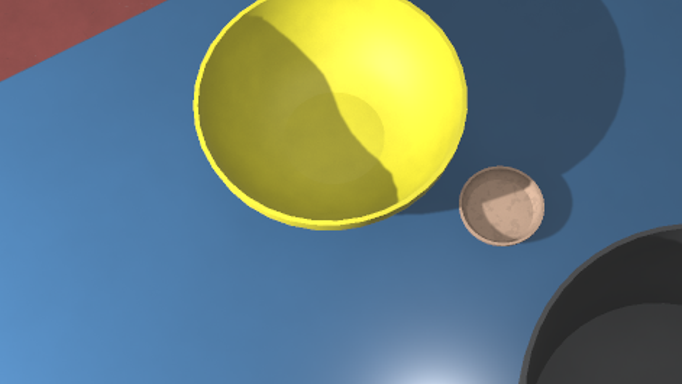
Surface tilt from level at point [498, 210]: 0 deg
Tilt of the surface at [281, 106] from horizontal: 13 deg
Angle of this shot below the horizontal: 68 deg
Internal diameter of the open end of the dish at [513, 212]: 5 cm
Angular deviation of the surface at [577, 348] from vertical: 90 deg
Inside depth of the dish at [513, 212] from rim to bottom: 1 cm
